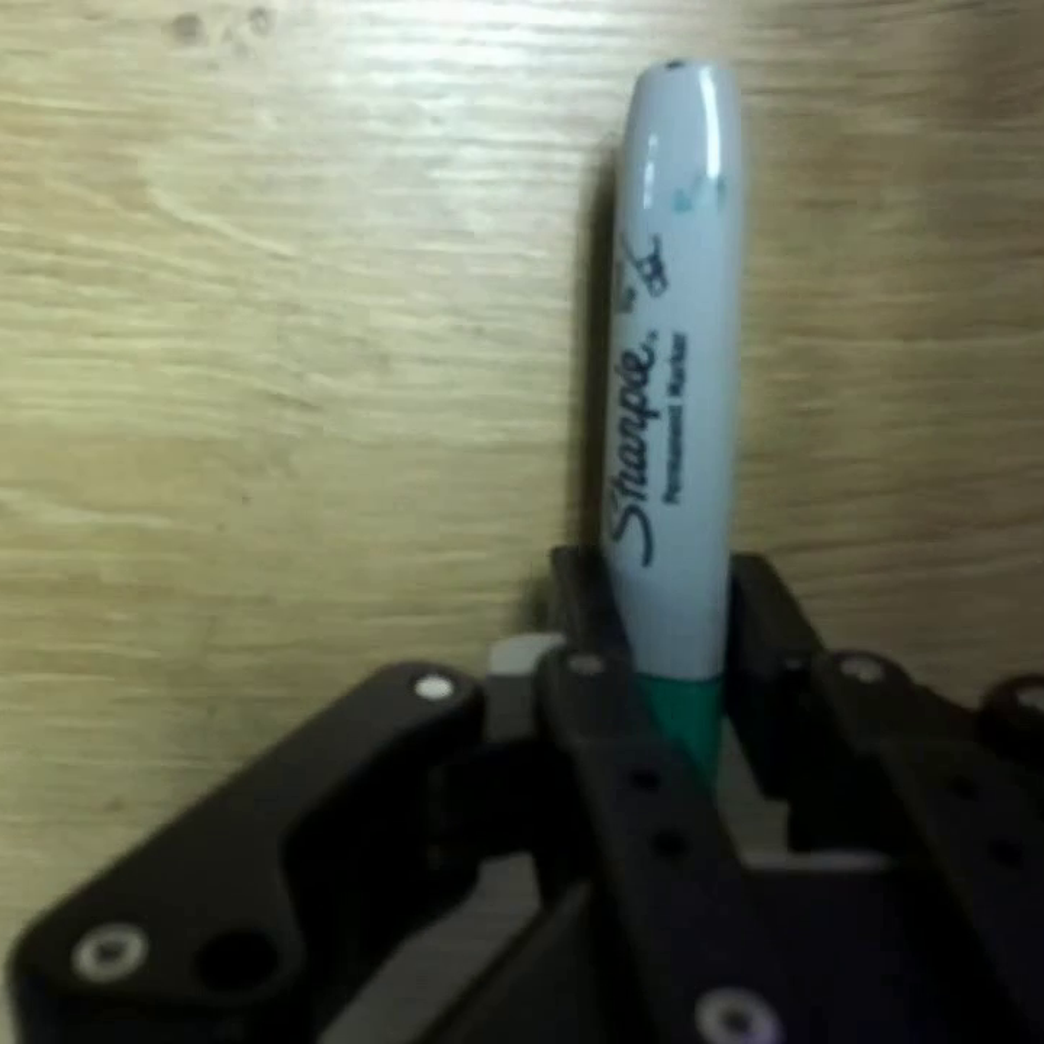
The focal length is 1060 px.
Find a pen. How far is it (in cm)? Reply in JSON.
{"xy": [673, 412], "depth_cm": 14.9}
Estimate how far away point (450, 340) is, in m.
0.178
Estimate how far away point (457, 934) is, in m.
0.206
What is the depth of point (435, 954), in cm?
20.7
